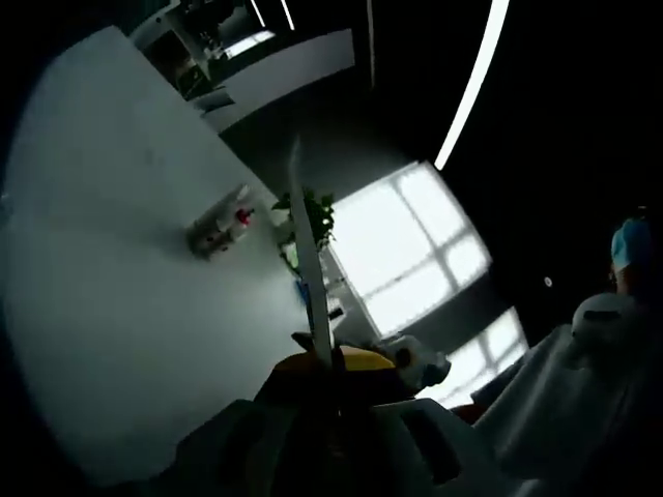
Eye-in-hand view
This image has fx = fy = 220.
### Find the depth of the spot at pixel <458, 260>. I need it in meters.
2.50

### Check whether the spot at pixel <424, 383> lies at a greater depth than the spot at pixel <407, 215>.
no

### distance camera the spot at pixel <353, 212>
I need it in meters.
2.73

### please estimate depth for the spot at pixel <492, 364>
I need it in meters.
2.15

### At what distance from the camera does the spot at pixel <371, 223> appear in meters?
2.69

### Quick sanity check: the spot at pixel <283, 188> more than 5m out from the camera?
no

### What's the distance between the spot at pixel <353, 212> and the spot at pixel <458, 260> in meters?
1.49

